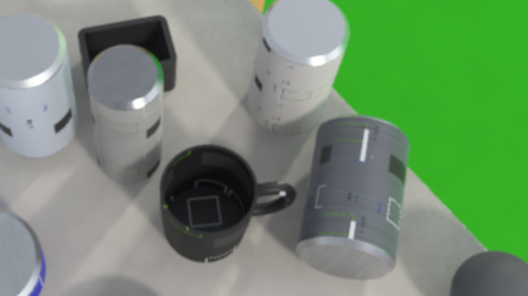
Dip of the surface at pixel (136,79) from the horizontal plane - 0 degrees
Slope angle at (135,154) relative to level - 90 degrees
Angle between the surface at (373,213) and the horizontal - 16 degrees
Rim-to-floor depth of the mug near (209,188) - 6.7 cm
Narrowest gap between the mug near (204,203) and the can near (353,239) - 0.7 cm
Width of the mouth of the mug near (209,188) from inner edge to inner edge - 6.7 cm
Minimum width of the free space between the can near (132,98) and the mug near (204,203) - 2.2 cm
